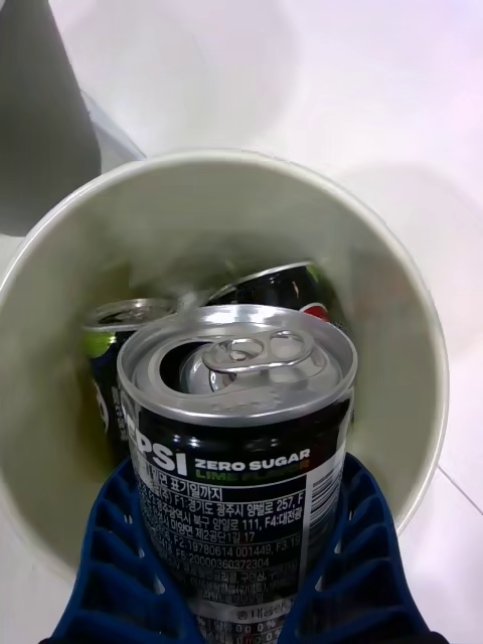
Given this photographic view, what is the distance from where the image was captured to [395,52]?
422 millimetres

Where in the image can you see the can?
[236,433]

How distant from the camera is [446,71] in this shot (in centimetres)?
42.2

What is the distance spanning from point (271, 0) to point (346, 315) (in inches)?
15.31

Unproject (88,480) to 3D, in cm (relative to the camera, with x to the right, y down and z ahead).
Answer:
(-8.1, 8.5, 21.4)

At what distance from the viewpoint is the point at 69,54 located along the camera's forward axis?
41.2 cm

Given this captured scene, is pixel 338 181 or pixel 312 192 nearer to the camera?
pixel 312 192

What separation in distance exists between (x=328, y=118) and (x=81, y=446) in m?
0.39

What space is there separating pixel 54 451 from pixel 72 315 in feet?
0.24

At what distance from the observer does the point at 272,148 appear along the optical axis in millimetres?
413

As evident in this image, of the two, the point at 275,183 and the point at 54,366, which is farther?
the point at 54,366

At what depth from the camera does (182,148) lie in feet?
1.34

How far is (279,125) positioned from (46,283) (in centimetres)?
32.1

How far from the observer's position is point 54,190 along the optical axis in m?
0.33

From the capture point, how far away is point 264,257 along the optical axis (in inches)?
10.86

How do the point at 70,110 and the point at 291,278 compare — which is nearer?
the point at 291,278

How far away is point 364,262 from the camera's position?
0.20 metres

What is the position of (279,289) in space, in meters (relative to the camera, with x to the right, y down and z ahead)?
(0.025, -0.021, 0.240)
